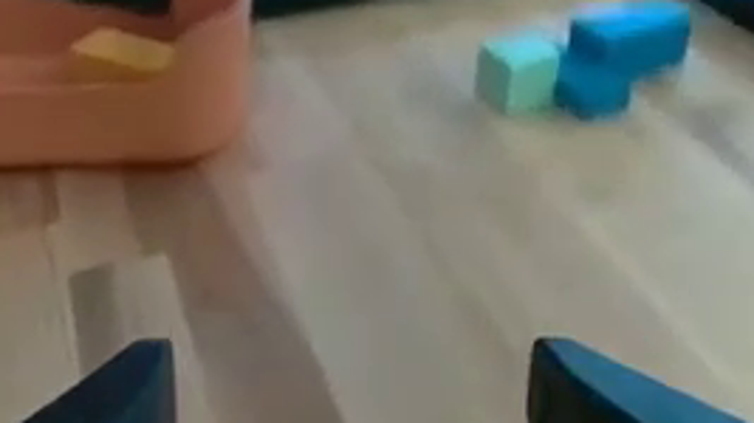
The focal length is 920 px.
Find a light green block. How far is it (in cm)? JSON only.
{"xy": [521, 60], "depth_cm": 47.2}
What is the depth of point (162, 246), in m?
0.409
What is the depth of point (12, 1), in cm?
53.5
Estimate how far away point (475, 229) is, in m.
0.406
